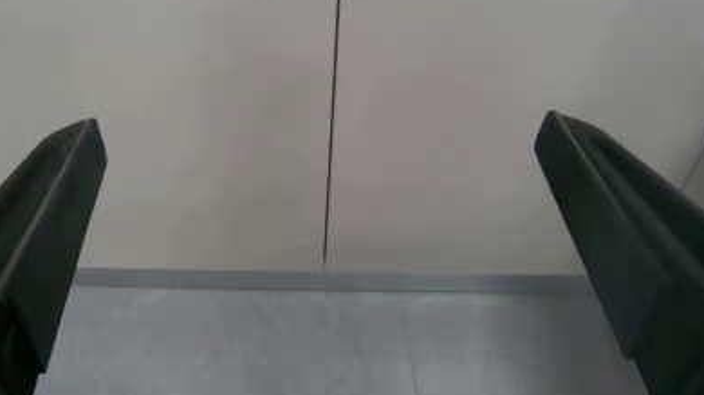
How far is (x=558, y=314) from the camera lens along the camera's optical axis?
95.9cm

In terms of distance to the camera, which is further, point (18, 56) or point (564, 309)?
point (564, 309)

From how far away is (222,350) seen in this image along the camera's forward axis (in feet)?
2.810

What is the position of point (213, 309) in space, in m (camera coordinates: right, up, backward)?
(-0.215, -0.172, -0.901)

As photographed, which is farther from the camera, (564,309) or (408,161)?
(564,309)

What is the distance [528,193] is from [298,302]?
38.5 cm

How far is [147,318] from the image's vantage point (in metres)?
0.874

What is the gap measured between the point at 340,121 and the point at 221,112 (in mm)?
129

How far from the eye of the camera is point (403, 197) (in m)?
0.734

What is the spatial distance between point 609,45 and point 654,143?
159 millimetres

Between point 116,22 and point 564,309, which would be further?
point 564,309

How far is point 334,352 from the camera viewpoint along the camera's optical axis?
2.870ft

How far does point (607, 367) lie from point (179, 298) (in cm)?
63.9

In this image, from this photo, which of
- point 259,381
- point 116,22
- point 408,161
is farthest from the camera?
point 259,381

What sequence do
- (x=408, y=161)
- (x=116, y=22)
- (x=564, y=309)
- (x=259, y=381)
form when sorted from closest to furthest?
(x=116, y=22) → (x=408, y=161) → (x=259, y=381) → (x=564, y=309)

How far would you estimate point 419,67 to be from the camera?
59.8 cm

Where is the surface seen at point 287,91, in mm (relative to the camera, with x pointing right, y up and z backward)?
(-68, 111, -603)

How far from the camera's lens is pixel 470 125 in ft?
2.158

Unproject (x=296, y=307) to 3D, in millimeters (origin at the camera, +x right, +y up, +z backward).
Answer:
(-88, -169, -920)

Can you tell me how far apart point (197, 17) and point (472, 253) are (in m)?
0.488

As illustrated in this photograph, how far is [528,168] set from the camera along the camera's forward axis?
71.2 cm

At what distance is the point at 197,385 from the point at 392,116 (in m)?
0.470

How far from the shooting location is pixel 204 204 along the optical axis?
2.343ft
